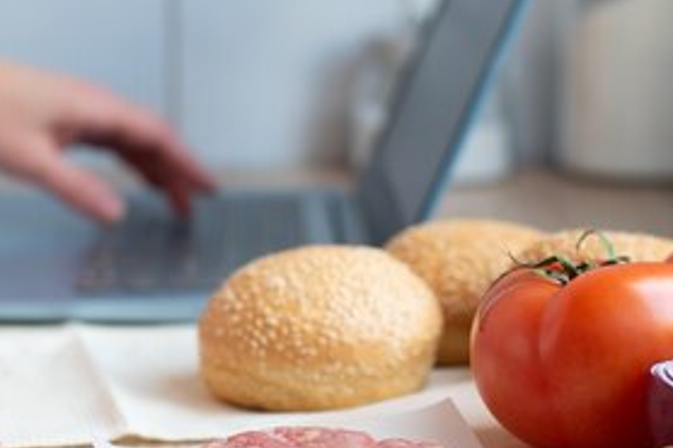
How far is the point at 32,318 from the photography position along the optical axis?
1225mm

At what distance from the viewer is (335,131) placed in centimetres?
204

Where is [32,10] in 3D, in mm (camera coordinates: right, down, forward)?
(-319, -224, 2009)

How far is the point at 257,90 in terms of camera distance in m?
2.03

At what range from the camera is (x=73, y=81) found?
165 cm

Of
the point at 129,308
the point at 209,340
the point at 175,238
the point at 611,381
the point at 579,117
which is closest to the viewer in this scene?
the point at 611,381

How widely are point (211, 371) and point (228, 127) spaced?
1.04 m

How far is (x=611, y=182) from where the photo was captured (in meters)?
1.87

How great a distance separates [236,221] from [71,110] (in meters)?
0.17

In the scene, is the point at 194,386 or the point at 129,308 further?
the point at 129,308

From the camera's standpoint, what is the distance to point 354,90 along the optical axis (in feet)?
6.56

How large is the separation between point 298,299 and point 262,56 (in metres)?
1.06

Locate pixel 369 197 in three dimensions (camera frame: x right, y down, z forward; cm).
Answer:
(3, -2, 158)

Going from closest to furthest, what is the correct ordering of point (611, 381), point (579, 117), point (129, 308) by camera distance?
point (611, 381) < point (129, 308) < point (579, 117)

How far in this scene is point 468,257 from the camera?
1.06 meters

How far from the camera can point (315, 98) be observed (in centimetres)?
203

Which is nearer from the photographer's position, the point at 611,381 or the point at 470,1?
the point at 611,381

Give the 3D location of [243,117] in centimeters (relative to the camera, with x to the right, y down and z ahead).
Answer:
(-10, -11, 203)

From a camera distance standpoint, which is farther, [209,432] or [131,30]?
[131,30]

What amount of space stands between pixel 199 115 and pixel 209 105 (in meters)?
0.01

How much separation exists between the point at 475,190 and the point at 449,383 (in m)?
0.85

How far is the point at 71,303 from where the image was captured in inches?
49.1

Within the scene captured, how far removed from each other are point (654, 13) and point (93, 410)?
3.25ft
